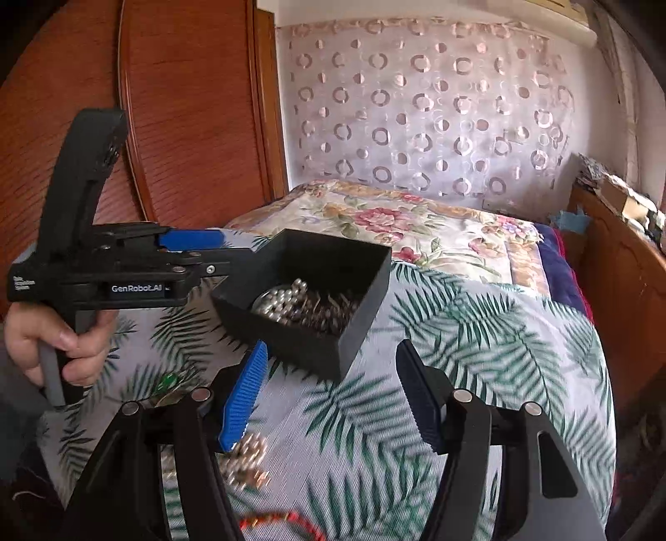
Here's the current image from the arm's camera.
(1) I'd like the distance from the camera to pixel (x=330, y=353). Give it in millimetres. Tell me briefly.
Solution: About 170 millimeters from the camera.
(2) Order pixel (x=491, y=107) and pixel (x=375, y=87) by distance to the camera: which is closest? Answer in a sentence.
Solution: It's pixel (x=491, y=107).
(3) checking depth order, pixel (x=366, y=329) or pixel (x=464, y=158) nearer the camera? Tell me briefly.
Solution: Going with pixel (x=366, y=329).
